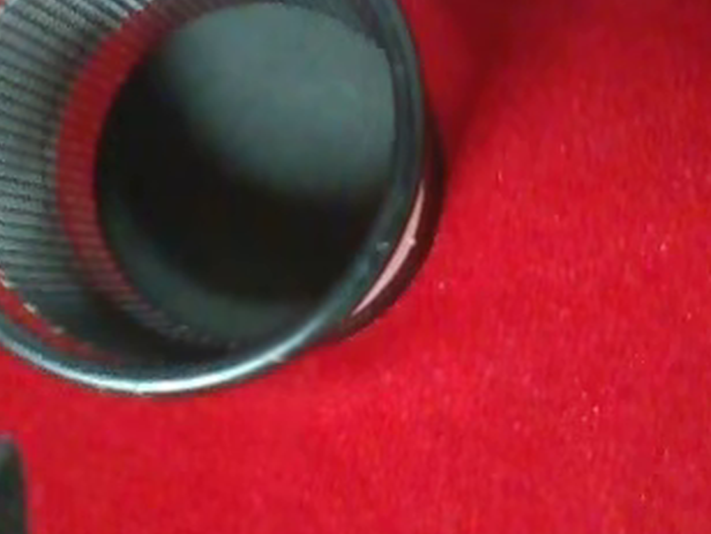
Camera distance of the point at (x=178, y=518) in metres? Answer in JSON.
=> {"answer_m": 0.337}
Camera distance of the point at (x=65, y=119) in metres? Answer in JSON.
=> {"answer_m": 0.295}
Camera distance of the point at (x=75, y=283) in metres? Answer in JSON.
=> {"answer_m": 0.281}
